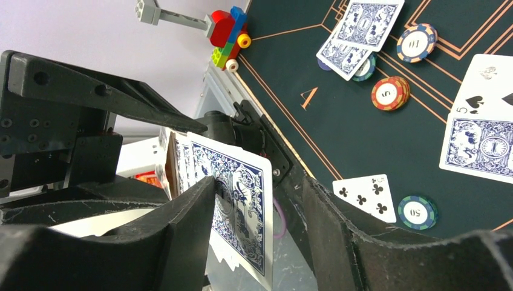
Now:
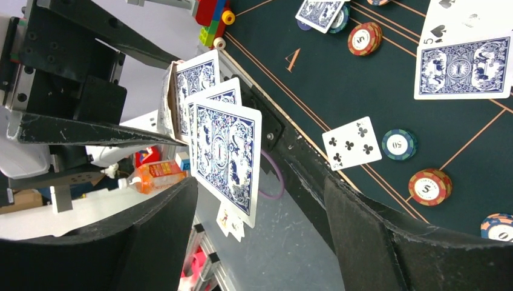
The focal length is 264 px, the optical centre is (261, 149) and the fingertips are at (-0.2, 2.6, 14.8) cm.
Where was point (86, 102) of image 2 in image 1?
[77, 164]
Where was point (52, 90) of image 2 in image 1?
[39, 157]
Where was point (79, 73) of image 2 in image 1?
[67, 140]
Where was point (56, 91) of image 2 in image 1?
[43, 157]
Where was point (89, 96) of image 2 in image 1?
[80, 157]
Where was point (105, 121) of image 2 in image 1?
[99, 180]
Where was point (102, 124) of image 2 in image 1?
[95, 196]
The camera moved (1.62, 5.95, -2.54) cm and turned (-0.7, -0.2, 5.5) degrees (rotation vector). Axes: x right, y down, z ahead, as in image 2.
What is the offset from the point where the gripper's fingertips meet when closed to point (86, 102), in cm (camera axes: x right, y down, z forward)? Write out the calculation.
Match in image 1: (77, 164)
Lens distortion: small
Corrected for the turn = (77, 164) rotated by (0.7, 0.2, -5.5) degrees = (81, 178)
Disparity in y = 178 - 102 = 76 px
Pixels from centre = 178 - 149 = 29 px
Depth = (focal length * move down - pixels from centre * move ahead) / disparity = (264 * 5.95 - 29 * (-2.54)) / 76 = (1570.8 - (-73.66)) / 76 = 1644.46 / 76 = 21.6 cm
Right of the camera: about -14.5 cm
Down from the camera: about -3.8 cm
Offset = (right, down, depth) - fingertips = (-14.5, -3.8, 21.6) - (-0.2, 2.6, 14.8) = (-14.3, -6.4, 6.8) cm
Is that point where the fingertips would close? no
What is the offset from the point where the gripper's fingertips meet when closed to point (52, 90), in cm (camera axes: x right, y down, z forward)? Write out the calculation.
Match in image 1: (39, 157)
Lens distortion: small
Corrected for the turn = (39, 157) rotated by (0.7, 0.2, -5.5) degrees = (42, 175)
Disparity in y = 175 - 90 = 85 px
Pixels from centre = 175 - 149 = 26 px
Depth = (focal length * move down - pixels from centre * move ahead) / disparity = (264 * 5.95 - 26 * (-2.54)) / 85 = (1570.8 - (-66.04)) / 85 = 1636.84 / 85 = 19.3 cm
Right of the camera: about -15.5 cm
Down from the camera: about -4.3 cm
Offset = (right, down, depth) - fingertips = (-15.5, -4.3, 19.3) - (-0.2, 2.6, 14.8) = (-15.3, -6.9, 4.5) cm
Is that point where the fingertips would close? no
